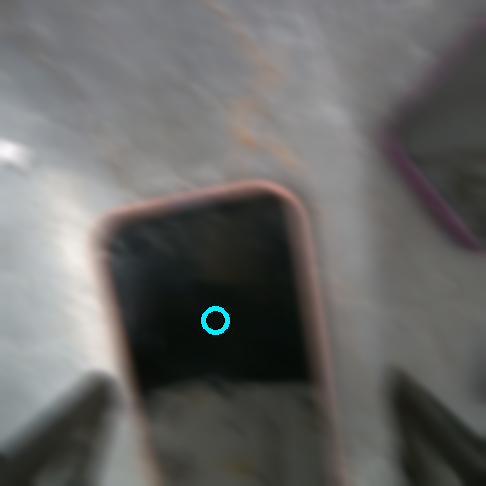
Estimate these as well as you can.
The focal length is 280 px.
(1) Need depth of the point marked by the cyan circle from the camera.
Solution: about 10.3 cm
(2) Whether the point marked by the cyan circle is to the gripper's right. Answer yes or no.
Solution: no
